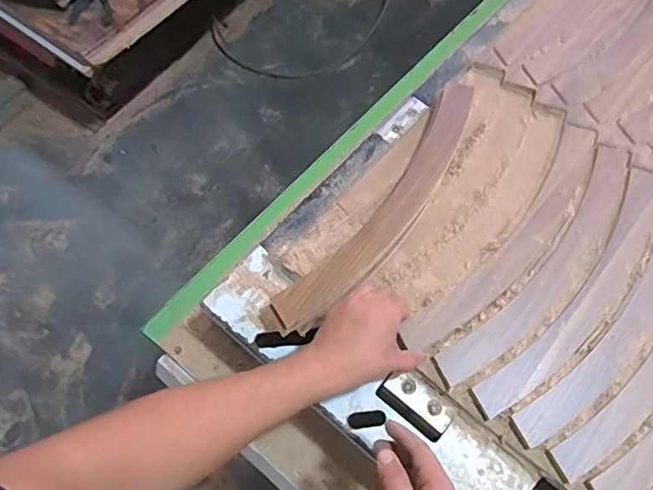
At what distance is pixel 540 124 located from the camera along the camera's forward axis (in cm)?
78.0

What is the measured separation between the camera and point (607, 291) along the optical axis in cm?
65.8

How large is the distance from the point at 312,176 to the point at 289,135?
46.93 inches

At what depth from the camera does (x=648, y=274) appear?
0.66 meters

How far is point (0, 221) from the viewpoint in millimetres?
1786

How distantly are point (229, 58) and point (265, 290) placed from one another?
4.976 feet

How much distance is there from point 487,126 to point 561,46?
0.21 meters

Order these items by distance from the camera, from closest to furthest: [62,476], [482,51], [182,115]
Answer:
[62,476]
[482,51]
[182,115]

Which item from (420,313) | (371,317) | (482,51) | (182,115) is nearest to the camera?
(371,317)

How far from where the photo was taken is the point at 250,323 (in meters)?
0.69

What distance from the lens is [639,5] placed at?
0.86 meters

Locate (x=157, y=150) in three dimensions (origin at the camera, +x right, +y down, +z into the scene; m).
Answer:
(-0.553, -0.308, 1.825)

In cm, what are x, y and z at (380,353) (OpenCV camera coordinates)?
(6.0, 12.0, 55.8)

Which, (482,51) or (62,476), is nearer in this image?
(62,476)

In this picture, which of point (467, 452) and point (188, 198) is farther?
point (188, 198)

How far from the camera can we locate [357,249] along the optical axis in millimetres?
668

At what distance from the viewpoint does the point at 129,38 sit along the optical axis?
1.51 meters

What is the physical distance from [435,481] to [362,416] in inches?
7.20

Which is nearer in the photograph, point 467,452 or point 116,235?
point 467,452

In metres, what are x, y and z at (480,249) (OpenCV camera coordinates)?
(0.216, 0.007, 0.698)

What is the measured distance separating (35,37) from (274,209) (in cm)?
106.2

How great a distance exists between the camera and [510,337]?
2.098ft

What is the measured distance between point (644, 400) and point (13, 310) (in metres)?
1.66
